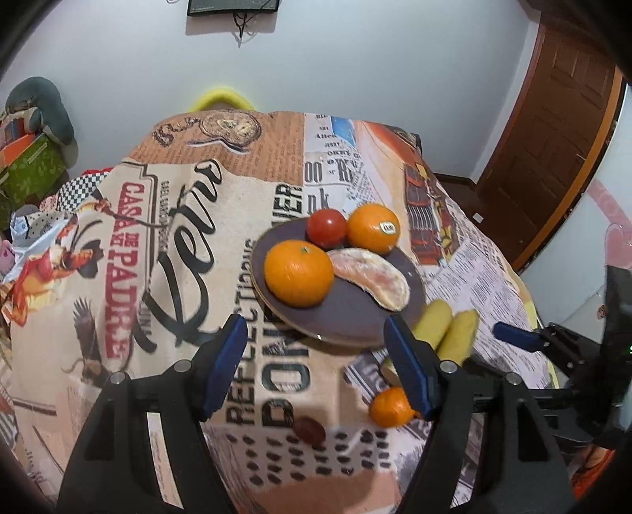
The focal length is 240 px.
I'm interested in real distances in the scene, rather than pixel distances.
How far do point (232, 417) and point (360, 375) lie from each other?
0.118m

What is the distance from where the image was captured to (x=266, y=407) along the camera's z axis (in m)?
0.166

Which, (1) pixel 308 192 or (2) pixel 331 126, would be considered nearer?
(1) pixel 308 192

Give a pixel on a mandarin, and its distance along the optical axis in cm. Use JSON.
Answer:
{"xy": [298, 273], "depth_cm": 20.1}

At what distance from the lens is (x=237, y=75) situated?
88.0cm

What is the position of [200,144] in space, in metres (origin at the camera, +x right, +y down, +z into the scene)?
(-0.199, -0.188, 0.350)

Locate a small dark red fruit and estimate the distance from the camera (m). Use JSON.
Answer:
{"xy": [309, 431], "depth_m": 0.150}

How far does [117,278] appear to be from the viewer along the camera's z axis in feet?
0.618

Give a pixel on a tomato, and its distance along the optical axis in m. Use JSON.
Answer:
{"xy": [326, 227], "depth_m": 0.277}

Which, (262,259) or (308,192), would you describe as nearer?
(262,259)

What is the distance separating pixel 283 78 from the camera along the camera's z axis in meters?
0.959

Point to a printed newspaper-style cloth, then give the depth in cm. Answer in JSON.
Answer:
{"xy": [177, 237], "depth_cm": 23.3}

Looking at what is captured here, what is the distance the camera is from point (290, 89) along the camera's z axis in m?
1.016

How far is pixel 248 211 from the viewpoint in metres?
0.320

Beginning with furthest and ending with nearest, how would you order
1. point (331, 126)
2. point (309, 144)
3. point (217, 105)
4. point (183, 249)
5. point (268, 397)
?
point (217, 105)
point (331, 126)
point (309, 144)
point (183, 249)
point (268, 397)

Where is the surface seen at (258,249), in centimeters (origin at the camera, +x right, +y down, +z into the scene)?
(-6.2, -0.5, 25.2)

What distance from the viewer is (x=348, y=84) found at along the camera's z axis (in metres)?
1.058

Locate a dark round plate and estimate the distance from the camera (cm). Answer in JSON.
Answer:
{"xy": [343, 316], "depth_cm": 22.5}

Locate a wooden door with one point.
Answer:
(553, 138)

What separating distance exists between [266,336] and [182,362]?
5.52 inches

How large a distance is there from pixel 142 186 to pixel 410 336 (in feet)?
1.244

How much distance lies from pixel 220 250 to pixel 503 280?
0.432 meters

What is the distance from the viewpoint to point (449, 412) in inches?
1.97
